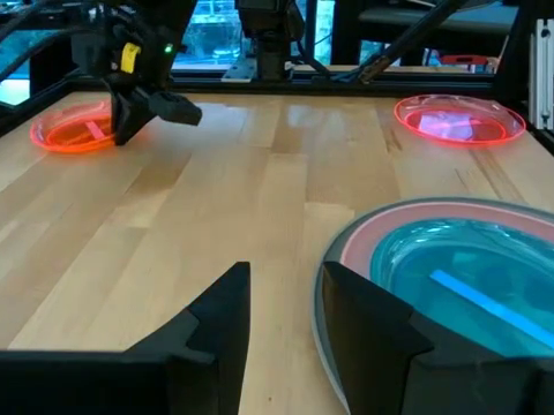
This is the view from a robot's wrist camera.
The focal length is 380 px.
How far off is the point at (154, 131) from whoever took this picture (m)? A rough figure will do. That's 0.51m.
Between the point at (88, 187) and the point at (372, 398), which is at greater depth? That would be the point at (88, 187).
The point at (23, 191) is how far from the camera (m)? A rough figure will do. Close to 0.39m.
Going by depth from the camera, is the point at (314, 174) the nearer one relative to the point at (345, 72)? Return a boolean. true
